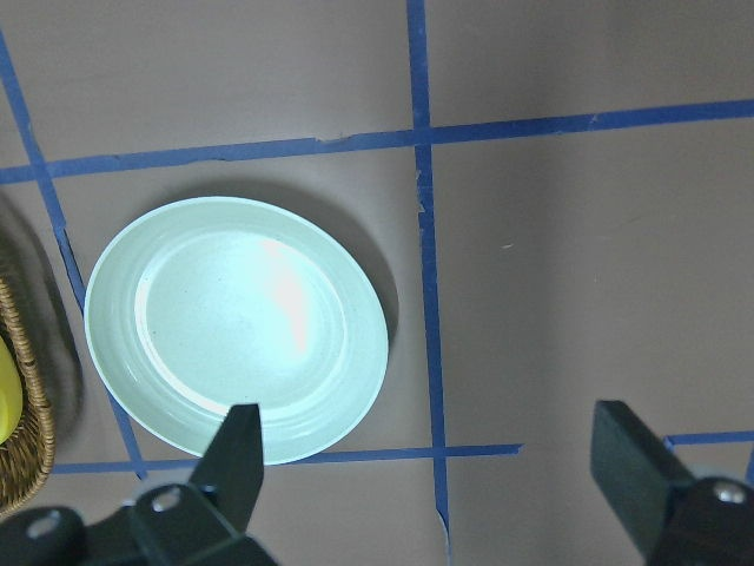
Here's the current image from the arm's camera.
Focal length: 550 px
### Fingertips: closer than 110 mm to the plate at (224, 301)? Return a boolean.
False

